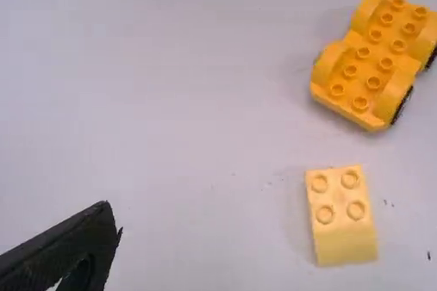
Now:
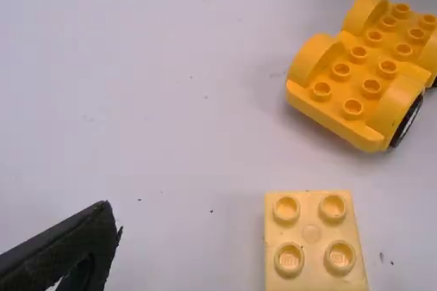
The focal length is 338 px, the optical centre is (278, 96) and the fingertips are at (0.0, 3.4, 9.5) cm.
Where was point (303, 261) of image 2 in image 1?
[334, 213]
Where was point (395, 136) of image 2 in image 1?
[394, 118]
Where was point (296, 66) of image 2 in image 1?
[316, 74]
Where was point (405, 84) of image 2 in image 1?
[399, 81]
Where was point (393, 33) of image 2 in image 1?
[391, 28]
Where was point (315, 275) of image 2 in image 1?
[342, 221]
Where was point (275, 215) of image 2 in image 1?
[313, 187]
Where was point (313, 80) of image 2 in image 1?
[330, 81]
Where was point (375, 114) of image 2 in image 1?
[377, 107]
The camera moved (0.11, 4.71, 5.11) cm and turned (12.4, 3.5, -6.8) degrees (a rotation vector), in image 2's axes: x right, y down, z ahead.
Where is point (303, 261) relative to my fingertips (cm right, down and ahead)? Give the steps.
Same point in image 1: (334, 213)
Lens distortion: small
With the camera's turn undone = (334, 213) rotated by (-12.4, -3.5, 6.8) degrees = (298, 307)
Parallax in y = 307 - 261 = 46 px
Pixels from centre = 307 - 96 = 211 px
Depth = (focal length * move down - pixels from centre * move ahead) / parallax = (338 * 4.71 - 211 * 5.11) / 46 = (1591.98 - 1078.21) / 46 = 513.77 / 46 = 11.2 cm
Right of the camera = (x - centre x) * depth / focal length = (303 - 278) * 11.2 / 338 = 0.8 cm
Down from the camera = (y - centre y) * depth / focal length = (261 - 96) * 11.2 / 338 = 5.5 cm
Offset = (right, down, depth) - fingertips = (0.8, 5.5, 11.2) - (0.0, 3.4, 9.5) = (0.8, 2.1, 1.7) cm
Would the fingertips close on that exact spot? no
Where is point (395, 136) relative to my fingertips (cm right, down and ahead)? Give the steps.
Same point in image 1: (394, 118)
Lens distortion: small
With the camera's turn undone = (394, 118) rotated by (-12.4, -3.5, 6.8) degrees = (368, 205)
Parallax in y = 205 - 136 = 69 px
Pixels from centre = 205 - 96 = 109 px
Depth = (focal length * move down - pixels from centre * move ahead) / parallax = (338 * 4.71 - 109 * 5.11) / 69 = (1591.98 - 556.99) / 69 = 1034.99 / 69 = 15.0 cm
Right of the camera = (x - centre x) * depth / focal length = (395 - 278) * 15.0 / 338 = 5.2 cm
Down from the camera = (y - centre y) * depth / focal length = (136 - 96) * 15.0 / 338 = 1.8 cm
Offset = (right, down, depth) - fingertips = (5.2, 1.8, 15.0) - (0.0, 3.4, 9.5) = (5.2, -1.6, 5.5) cm
Would the fingertips close on that exact spot? no
